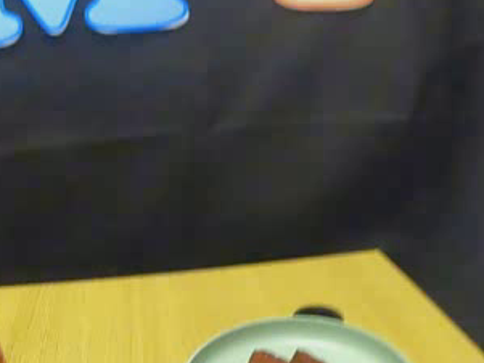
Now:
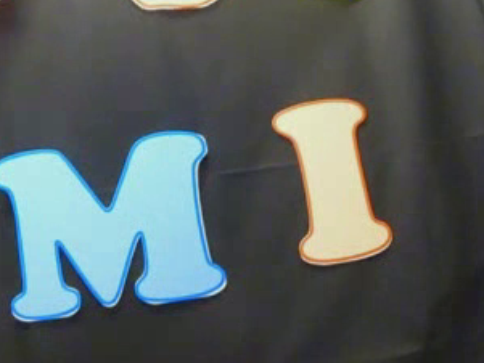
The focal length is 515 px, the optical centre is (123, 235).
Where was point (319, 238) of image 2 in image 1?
out of view
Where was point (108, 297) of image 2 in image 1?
[53, 24]
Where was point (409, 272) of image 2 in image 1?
[393, 33]
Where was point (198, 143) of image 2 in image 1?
out of view
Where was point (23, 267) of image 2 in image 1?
out of view
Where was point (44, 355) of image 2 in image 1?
out of view
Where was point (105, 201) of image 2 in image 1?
out of view
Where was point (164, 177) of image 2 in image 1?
out of view
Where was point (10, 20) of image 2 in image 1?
out of view
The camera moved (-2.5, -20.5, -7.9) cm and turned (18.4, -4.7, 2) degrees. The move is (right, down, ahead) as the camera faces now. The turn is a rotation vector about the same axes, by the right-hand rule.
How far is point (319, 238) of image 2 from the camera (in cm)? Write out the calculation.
Match in image 1: out of view, so can't triangulate
Depth by eye: about 77.2 cm
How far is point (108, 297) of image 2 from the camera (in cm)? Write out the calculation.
Match in image 1: (53, 24)
Lens distortion: too large to triangulate
Depth by eye: about 80.1 cm
